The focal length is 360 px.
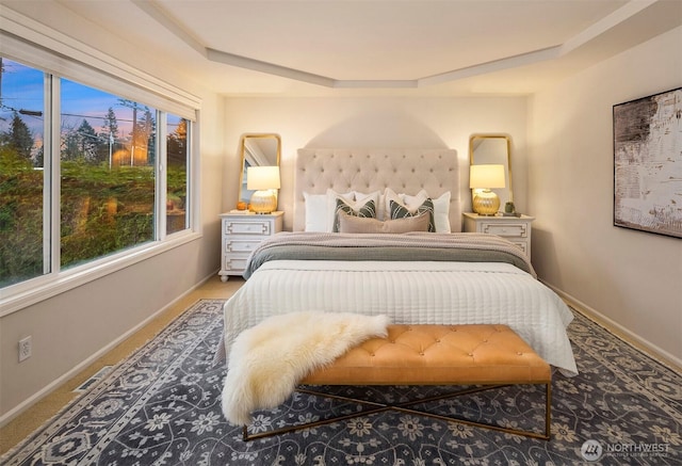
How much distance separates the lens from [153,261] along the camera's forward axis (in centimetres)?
319

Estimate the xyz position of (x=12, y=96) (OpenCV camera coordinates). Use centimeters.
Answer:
(-174, -72, 192)

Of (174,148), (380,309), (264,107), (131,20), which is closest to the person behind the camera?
(380,309)

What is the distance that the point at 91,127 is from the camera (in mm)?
2574

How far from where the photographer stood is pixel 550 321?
2.00 meters

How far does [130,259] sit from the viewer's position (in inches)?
111

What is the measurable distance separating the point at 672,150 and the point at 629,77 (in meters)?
0.79

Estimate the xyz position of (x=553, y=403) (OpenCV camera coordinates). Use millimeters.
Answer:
(1142, 916, 1949)

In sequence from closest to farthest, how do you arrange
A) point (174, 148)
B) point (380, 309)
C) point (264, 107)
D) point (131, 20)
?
point (380, 309) → point (131, 20) → point (174, 148) → point (264, 107)

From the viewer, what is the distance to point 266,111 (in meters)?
4.65

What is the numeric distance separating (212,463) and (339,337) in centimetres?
74

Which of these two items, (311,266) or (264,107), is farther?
(264,107)

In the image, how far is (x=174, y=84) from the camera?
3455mm

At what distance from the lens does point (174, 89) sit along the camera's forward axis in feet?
11.2

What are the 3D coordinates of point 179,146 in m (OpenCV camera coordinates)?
(-1.71, -0.92, 3.85)

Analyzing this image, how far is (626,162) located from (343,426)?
9.48 ft

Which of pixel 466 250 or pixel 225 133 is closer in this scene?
pixel 466 250

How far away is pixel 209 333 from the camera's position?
9.43 ft

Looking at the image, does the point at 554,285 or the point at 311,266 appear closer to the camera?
the point at 311,266

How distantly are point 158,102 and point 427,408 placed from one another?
128 inches

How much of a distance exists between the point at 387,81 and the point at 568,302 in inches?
119

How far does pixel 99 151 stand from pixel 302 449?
247cm

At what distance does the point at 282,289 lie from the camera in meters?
2.09
